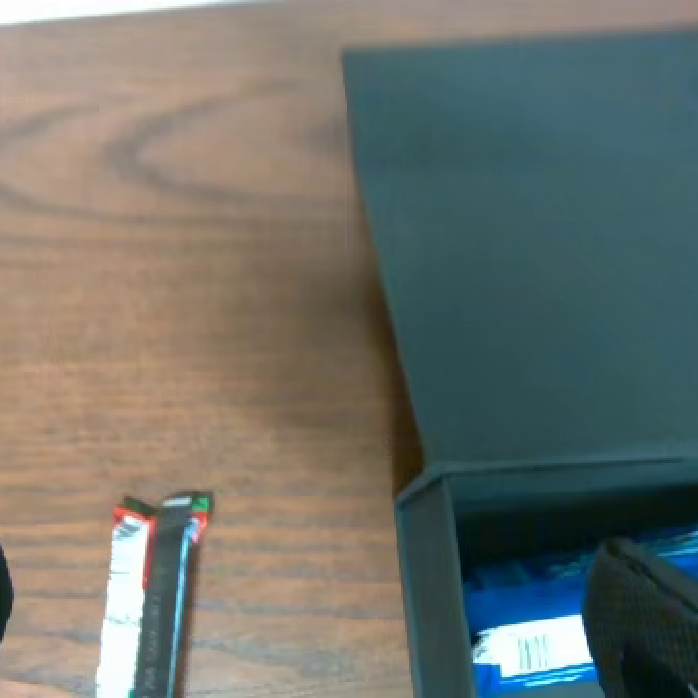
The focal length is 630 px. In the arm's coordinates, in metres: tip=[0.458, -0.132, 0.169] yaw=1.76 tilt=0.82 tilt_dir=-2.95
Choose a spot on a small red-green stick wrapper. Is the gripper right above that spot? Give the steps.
Small red-green stick wrapper: at (156, 602)
Where the gripper would land: (288, 581)
Offset right in the image ≈ -0.051 m
Offset up in the image ≈ -0.009 m
Image right, in the arm's axes = (cos(yaw), sin(yaw)) = (cos(1.76), sin(1.76)) = (-0.188, 0.982)
Image up, in the arm's axes = (-sin(yaw), cos(yaw)) = (-0.982, -0.188)
Move = offset right * image right + offset up * image up = -0.051 * (-0.188, 0.982) + (-0.009) * (-0.982, -0.188) = (0.018, -0.048) m
New position = tip + move = (0.458, -0.132) + (0.018, -0.048) = (0.476, -0.180) m
Distance to move = sqrt(0.018^2 + (-0.048)^2) = 0.051 m
Lined up (within 0.02 m)? 0.051 >= 0.02, so no
